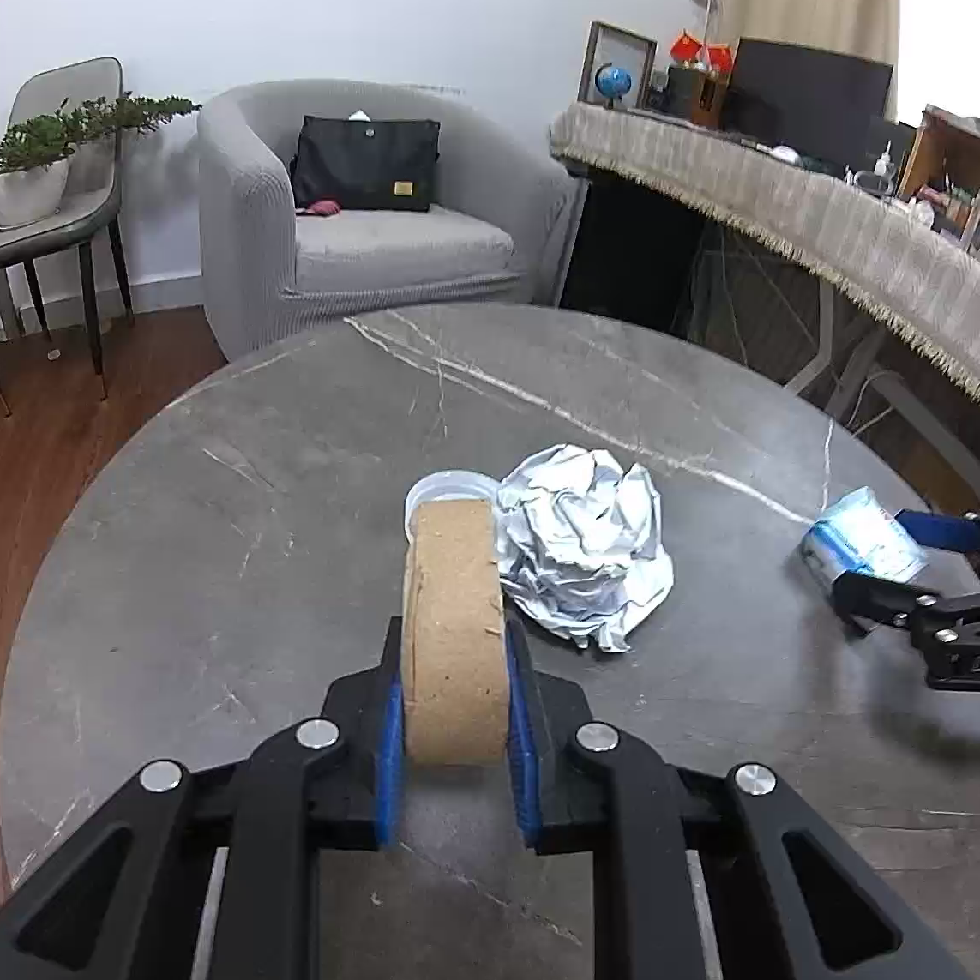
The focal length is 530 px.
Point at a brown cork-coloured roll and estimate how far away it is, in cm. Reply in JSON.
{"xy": [455, 620], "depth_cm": 9.6}
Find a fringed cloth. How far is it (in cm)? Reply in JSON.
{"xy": [845, 225], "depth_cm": 60.9}
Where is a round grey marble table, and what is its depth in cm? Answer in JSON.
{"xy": [185, 551], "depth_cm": 16.2}
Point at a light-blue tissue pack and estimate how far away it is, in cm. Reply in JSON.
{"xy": [862, 543], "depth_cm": 18.6}
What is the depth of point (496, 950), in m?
0.09
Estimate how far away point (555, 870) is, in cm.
10.8
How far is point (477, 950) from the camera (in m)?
0.09
